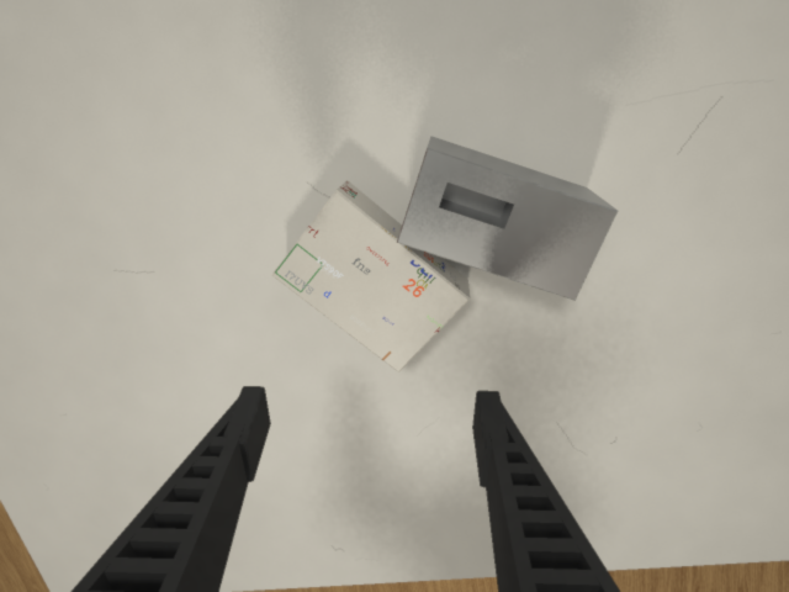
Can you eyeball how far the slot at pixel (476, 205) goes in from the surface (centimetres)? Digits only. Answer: 1.7
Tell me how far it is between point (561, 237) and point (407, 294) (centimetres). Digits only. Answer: 6.4
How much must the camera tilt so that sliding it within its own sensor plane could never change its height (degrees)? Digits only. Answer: 22
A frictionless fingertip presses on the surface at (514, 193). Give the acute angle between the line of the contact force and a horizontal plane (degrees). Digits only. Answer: 90
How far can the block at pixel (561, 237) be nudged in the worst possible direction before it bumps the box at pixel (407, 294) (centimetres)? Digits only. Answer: 0.4
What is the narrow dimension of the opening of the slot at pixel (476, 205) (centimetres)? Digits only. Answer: 0.9
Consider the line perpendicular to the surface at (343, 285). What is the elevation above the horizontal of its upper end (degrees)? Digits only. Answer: 90
